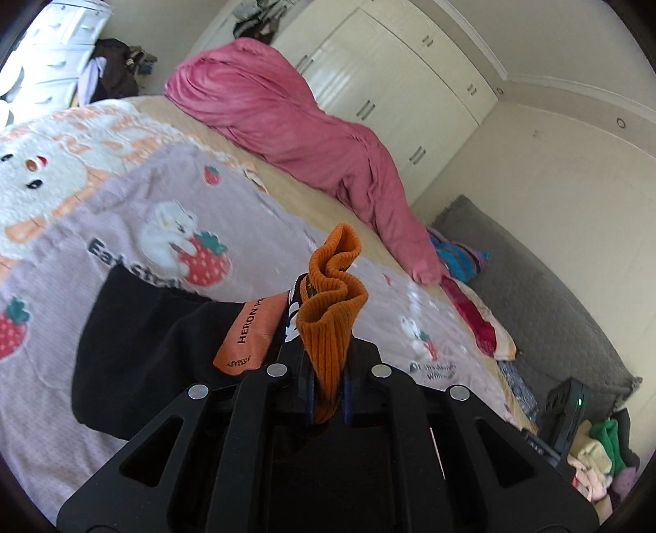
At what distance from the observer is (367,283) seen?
645 millimetres

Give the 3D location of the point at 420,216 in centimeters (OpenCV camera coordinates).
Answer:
(109.4, -53.0, 282.7)

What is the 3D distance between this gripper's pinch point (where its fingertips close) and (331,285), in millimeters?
45

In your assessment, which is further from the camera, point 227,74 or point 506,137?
point 506,137

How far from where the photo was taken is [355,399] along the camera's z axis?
2.57 inches

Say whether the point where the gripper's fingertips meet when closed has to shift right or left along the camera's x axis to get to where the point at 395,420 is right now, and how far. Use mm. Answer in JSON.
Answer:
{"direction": "right", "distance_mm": 17}

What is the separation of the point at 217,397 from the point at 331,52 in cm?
270.1

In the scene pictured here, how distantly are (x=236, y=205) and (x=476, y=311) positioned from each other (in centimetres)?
126.2

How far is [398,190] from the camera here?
4.127ft

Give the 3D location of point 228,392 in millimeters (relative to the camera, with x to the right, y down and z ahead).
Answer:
(-31, 41, 67)

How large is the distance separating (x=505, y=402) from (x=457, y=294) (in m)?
0.753

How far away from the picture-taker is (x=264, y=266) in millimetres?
417

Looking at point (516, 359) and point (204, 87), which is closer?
point (204, 87)

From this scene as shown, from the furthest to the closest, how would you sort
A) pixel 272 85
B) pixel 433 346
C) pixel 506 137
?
pixel 506 137 > pixel 272 85 > pixel 433 346

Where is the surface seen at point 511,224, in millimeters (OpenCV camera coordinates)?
(1569, -320, 1733)

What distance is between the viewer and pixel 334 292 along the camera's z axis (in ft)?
0.298

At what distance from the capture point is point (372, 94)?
6.993ft

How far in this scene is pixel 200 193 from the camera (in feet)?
1.420

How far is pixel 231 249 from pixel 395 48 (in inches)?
106.67

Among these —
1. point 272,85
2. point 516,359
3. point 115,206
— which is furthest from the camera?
point 516,359

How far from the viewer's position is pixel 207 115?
32.63 inches

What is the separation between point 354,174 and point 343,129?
0.229 meters

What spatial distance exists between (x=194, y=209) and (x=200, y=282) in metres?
0.162

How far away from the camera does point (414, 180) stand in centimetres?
275.9

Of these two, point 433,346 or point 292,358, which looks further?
point 433,346

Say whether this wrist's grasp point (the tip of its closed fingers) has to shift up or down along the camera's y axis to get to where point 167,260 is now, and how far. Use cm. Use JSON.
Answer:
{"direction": "up", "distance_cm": 3.6}

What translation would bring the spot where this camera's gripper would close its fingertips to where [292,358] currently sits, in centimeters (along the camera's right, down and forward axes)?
(-1.2, -0.1, -4.8)
